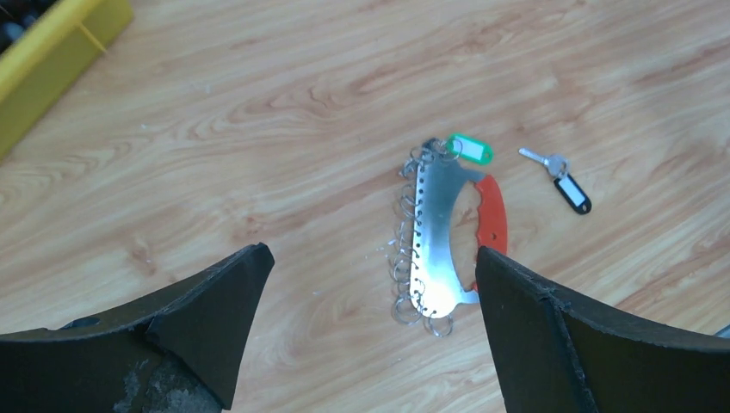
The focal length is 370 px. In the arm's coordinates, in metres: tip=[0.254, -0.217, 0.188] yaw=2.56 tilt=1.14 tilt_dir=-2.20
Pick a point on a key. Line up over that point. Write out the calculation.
Key: at (559, 176)
Where the gripper would land: (346, 281)
Offset right in the picture ~ 0.206 m
Offset up in the picture ~ 0.103 m
Picture right, in the arm's axes = (cos(yaw), sin(yaw)) = (cos(2.56), sin(2.56)) = (-0.836, 0.549)
Picture up, in the arm's axes = (-sin(yaw), cos(yaw)) = (-0.549, -0.836)
Move = offset right * picture right + offset up * picture up = 0.206 * (-0.836, 0.549) + 0.103 * (-0.549, -0.836) = (-0.229, 0.027) m
Target = tip + move = (0.254, -0.217) + (-0.229, 0.027) = (0.025, -0.190) m
Distance to move = sqrt((-0.229)**2 + 0.027**2) = 0.231 m
Lined up to begin with (within 0.02 m)? 0.231 >= 0.02, so no
